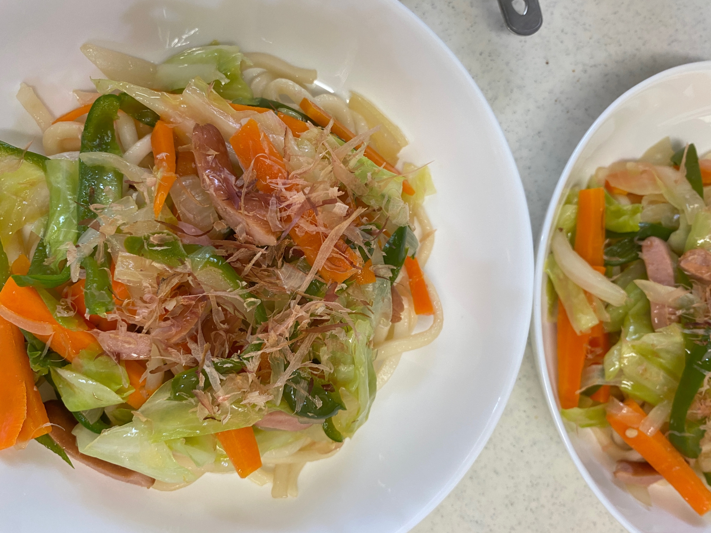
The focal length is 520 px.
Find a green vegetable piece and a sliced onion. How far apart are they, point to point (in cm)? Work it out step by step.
Green vegetable piece: pixel (99, 141), depth ≈ 17.5 cm
Sliced onion: pixel (121, 65), depth ≈ 18.5 cm
Difference in the image plane ≈ 3.0 cm
Depth difference = 18.5 − 17.5 = 1.0 cm
Distance = √(difference in the image plane² + depth difference²) = √(3.0² + 1.0²) = 3.2 cm
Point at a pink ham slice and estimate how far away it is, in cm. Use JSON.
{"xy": [226, 190], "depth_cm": 16.1}
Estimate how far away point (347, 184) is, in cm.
17.2
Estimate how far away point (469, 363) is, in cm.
20.0
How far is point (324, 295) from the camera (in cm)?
16.9
